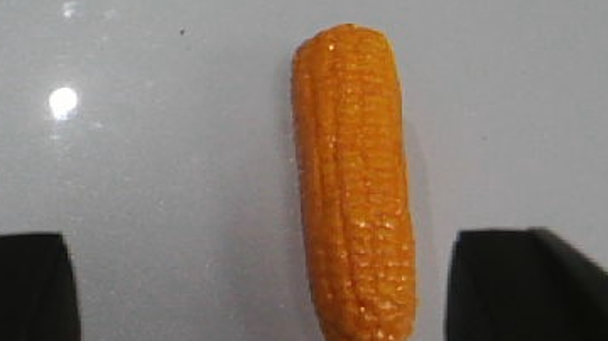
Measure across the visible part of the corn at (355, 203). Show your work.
Physical size ≈ 3.8 cm
Endpoints: (301, 208), (405, 199)
Apparent size = √((405 - 301)² + (208 - 199)²) = 104 px
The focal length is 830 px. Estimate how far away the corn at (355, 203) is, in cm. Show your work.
Depth = focal length · physical size / apparent size = 830 · 3.8 / 104 = 30.3 cm
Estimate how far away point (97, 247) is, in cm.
33.3
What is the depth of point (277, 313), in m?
0.32
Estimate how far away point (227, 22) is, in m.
0.39
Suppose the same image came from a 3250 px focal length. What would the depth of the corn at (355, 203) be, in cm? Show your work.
Depth = focal length · physical size / apparent size = 3250 · 3.8 / 104 = 118.8 cm
